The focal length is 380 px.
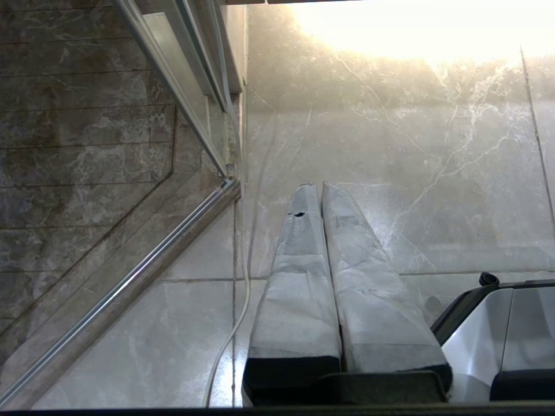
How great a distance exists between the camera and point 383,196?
691 mm

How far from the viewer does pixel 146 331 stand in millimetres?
646

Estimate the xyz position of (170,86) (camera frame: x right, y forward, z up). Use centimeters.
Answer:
(-10.0, 35.9, 11.4)

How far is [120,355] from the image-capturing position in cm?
63.7

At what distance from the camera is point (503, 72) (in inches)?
28.90

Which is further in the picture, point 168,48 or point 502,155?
point 502,155

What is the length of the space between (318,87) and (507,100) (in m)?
0.37

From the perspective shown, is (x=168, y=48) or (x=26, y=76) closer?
(x=168, y=48)

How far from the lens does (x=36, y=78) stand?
77.2 cm

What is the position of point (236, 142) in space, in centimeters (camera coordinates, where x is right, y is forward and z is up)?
(-7.6, 70.4, 12.2)

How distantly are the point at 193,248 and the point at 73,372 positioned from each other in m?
0.28

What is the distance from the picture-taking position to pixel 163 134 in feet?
2.39

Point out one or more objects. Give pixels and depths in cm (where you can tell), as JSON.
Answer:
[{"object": "metal rail", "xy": [147, 260], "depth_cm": 64.4}, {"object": "glass shower partition", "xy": [60, 174]}, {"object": "thin white cable", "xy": [247, 291]}]

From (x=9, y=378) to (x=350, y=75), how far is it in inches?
32.05

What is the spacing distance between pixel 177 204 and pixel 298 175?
0.730 feet

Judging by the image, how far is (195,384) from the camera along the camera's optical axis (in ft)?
2.03

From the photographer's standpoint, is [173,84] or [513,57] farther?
[513,57]

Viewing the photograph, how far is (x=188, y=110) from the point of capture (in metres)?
0.42
